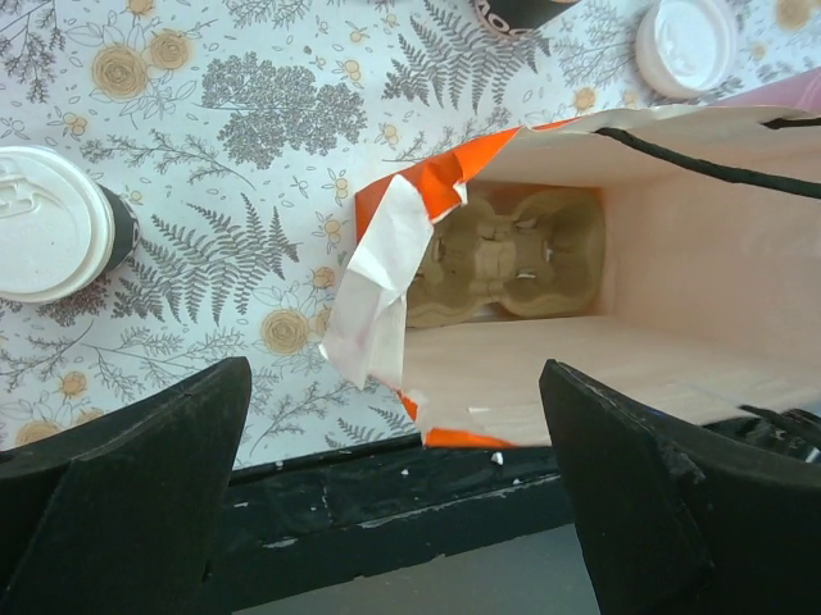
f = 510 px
What is the lateral distance, with direction, from the gripper tips to the round white lid near 55,223? [centimeters]
Answer:
19.7 cm to the left
